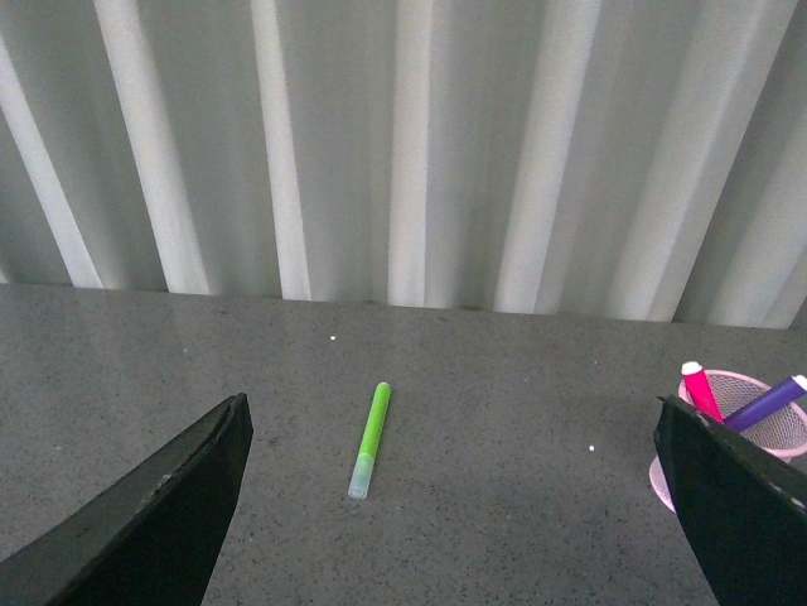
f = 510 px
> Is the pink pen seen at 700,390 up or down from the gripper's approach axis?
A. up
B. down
B
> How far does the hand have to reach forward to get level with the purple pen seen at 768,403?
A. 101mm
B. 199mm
B
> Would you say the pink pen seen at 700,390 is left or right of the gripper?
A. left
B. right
B
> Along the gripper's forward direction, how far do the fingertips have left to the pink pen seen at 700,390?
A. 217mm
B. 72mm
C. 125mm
A
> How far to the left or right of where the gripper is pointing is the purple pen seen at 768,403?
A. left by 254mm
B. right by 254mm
B
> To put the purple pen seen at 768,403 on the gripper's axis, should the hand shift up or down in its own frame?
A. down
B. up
A
